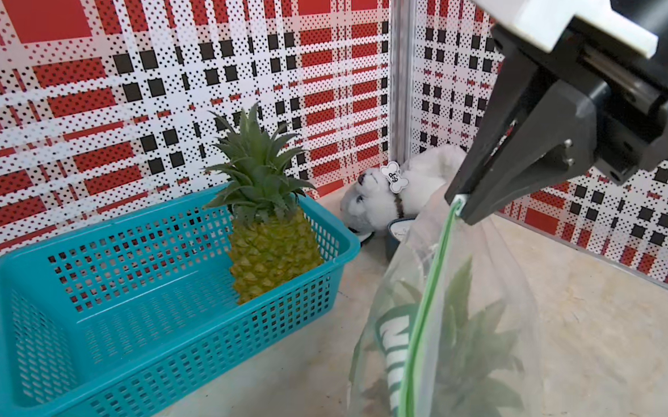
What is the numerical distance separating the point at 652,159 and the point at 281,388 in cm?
41.5

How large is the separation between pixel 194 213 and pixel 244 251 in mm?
188

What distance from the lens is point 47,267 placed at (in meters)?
0.532

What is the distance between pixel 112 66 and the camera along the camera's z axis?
0.550 metres

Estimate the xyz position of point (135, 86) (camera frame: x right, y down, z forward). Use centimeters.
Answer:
(-25.3, -14.7, 57.5)

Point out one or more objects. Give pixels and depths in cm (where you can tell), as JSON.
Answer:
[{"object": "white plush dog", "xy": [397, 194], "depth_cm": 62.8}, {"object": "green zip strip", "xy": [424, 329]}]

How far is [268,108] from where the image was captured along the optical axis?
0.715 meters

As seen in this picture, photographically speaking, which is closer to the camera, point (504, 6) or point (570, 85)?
point (504, 6)

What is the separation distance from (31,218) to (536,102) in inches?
23.79

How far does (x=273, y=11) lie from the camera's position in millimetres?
655

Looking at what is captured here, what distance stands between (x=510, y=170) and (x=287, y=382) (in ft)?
1.203

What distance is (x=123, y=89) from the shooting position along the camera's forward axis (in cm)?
56.7

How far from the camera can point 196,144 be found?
0.660 metres

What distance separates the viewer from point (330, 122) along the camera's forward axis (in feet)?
2.653

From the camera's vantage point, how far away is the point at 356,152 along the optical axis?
2.872ft

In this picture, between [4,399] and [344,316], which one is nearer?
[4,399]

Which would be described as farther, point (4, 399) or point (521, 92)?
point (4, 399)

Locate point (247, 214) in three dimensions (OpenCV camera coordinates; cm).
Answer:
(-9.0, 0.8, 44.5)
